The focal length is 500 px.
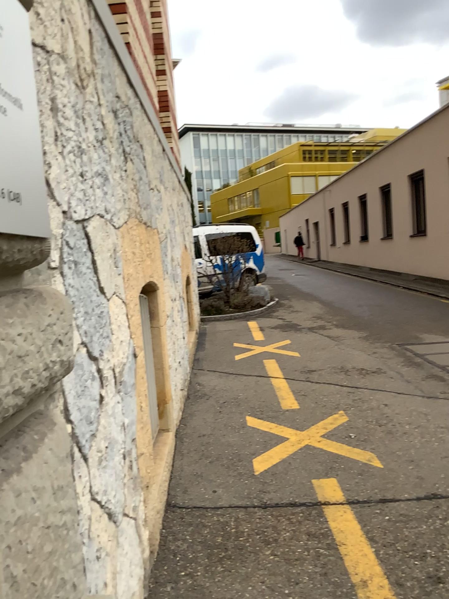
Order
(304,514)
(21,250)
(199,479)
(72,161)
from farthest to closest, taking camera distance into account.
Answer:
(199,479)
(304,514)
(72,161)
(21,250)

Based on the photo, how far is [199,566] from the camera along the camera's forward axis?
2.17 metres

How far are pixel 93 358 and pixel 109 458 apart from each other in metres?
0.54

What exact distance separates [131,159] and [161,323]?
112 cm

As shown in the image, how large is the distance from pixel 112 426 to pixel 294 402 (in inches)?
106

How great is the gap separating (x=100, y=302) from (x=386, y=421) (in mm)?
2810

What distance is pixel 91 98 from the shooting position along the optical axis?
1.74 m

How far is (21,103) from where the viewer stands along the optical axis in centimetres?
79

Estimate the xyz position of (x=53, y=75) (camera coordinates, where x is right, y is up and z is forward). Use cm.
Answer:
(-45, 58, 131)

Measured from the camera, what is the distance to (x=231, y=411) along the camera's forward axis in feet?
13.7

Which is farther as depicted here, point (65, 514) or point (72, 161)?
point (72, 161)

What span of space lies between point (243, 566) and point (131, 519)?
705 mm

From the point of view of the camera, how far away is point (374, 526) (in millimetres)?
2445

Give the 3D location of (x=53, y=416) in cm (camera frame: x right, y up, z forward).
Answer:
(-32, -24, 95)

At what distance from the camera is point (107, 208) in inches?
73.0

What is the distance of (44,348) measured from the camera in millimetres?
868

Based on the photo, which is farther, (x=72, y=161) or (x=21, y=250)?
(x=72, y=161)

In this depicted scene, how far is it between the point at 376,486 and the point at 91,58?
2577 millimetres

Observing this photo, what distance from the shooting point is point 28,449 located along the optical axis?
33.0 inches

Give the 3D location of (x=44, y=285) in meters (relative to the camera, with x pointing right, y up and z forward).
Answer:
(-0.34, 0.01, 0.93)

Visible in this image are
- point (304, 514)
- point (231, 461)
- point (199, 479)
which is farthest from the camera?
point (231, 461)

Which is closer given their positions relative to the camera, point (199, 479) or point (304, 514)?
point (304, 514)

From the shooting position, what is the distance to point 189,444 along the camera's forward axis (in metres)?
3.52
